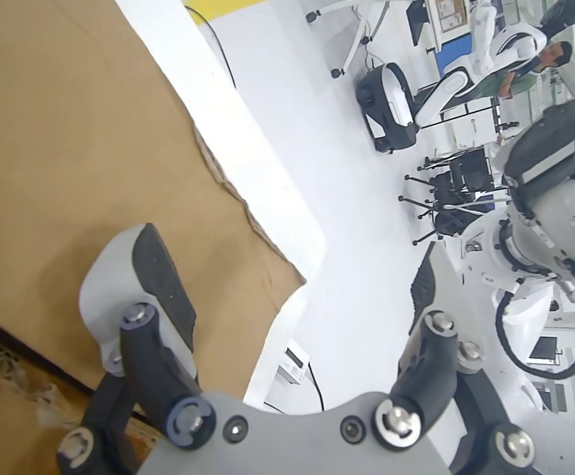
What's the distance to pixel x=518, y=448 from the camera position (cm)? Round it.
about 6 centimetres
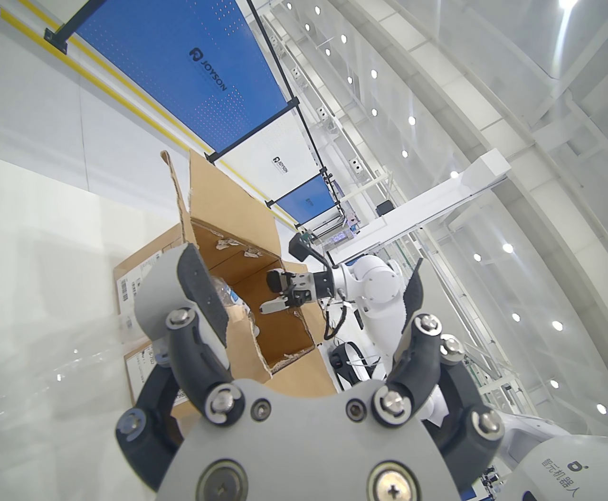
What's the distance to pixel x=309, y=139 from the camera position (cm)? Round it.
about 284 centimetres
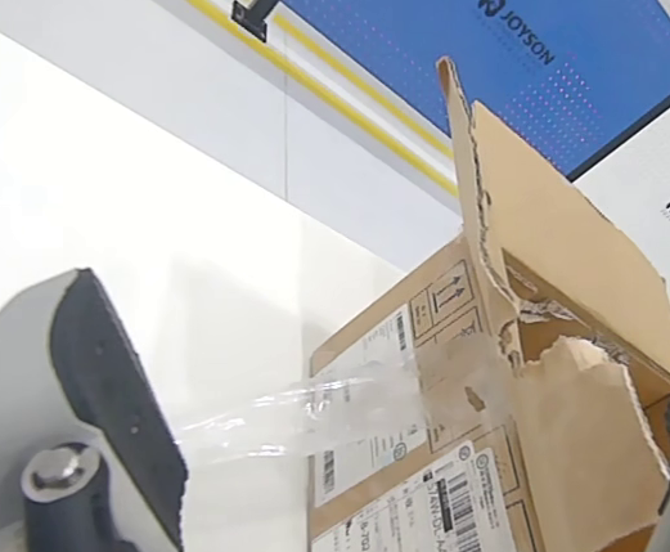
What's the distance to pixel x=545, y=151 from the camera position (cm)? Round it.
about 259 centimetres
